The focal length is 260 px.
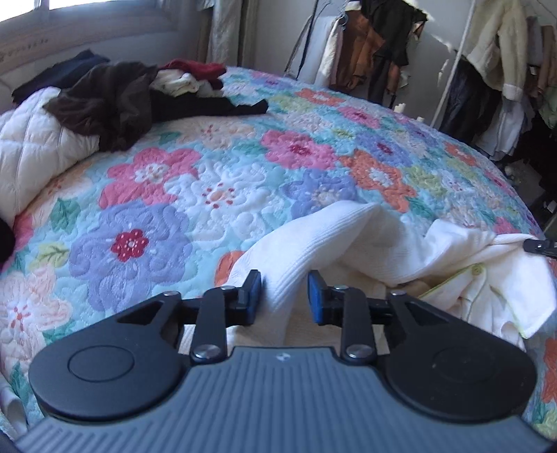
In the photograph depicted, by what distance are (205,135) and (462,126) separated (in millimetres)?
1328

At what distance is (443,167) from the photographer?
0.65 metres

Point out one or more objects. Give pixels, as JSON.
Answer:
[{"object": "white pillow", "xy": [31, 153]}]

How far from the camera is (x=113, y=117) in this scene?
1.299 ft

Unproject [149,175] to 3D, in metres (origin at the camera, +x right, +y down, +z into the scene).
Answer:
(-0.207, -0.064, 0.367)

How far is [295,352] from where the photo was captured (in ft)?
0.20

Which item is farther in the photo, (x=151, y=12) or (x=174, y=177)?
(x=151, y=12)

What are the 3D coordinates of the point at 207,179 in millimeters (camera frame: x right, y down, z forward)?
(-116, -56, 390)

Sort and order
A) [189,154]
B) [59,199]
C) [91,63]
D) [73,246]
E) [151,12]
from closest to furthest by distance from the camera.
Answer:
[73,246] < [59,199] < [189,154] < [91,63] < [151,12]

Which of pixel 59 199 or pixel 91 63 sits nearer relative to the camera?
pixel 59 199

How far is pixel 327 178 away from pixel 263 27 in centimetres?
145.1

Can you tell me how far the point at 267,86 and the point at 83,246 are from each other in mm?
780

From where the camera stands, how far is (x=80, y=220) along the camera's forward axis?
282 millimetres

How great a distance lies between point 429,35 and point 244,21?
1119 mm

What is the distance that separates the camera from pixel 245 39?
4.141 feet

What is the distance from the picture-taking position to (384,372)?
0.05m

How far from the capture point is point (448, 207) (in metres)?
0.48

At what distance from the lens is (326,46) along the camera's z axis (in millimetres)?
1045
